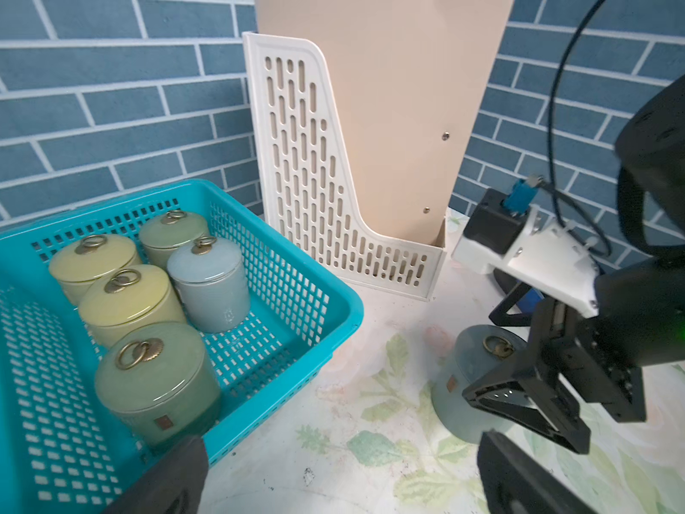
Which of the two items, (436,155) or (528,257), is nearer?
(528,257)

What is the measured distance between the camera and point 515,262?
0.185m

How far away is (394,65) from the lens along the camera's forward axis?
0.966 feet

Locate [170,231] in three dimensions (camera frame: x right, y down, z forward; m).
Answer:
(-0.211, -0.028, 0.354)

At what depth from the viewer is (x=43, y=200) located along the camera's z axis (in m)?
0.373

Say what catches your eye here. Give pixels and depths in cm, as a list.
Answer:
- small reddish-brown label [450, 384]: 26.9 cm

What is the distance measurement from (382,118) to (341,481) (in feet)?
1.122

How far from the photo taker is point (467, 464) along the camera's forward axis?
26.7cm

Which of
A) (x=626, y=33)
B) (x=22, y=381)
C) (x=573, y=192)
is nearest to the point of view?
(x=22, y=381)

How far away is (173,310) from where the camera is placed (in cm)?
30.3

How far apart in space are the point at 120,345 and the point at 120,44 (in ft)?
1.120

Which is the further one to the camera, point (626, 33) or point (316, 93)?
point (626, 33)

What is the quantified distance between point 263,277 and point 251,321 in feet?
0.187

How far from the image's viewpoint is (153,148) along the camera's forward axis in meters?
0.430

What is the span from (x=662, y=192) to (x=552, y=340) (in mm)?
90

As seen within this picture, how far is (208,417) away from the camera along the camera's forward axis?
263mm

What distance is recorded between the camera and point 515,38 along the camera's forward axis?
0.507 m

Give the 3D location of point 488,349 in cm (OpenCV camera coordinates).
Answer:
(13.0, 7.7, 25.1)
